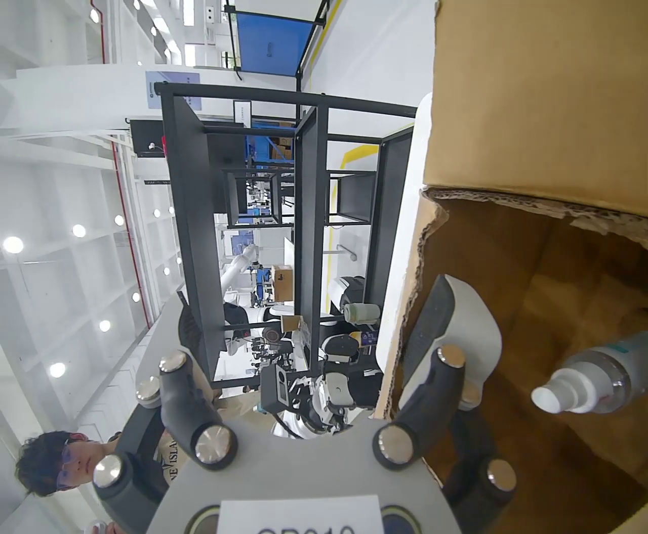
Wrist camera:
Prompt: Guess how far the surface at <76, 128> is from the lens.
Options: 1.287m | 5.043m | 2.548m
Response: 2.548m

Prompt: What is the depth separation between the surface at <150, 434> and the surface at <497, 94>, the farther of the two?
Options: 0.020m | 0.075m | 0.039m
Response: 0.039m

Prompt: How much depth separates the surface at <551, 312> from the surface at <360, 306>?
Options: 0.162m | 0.356m | 0.779m
Response: 0.779m

Prompt: What distance is the surface at <321, 120> from the camera at?
Options: 0.562m | 1.038m | 1.919m | 0.304m
Response: 0.562m

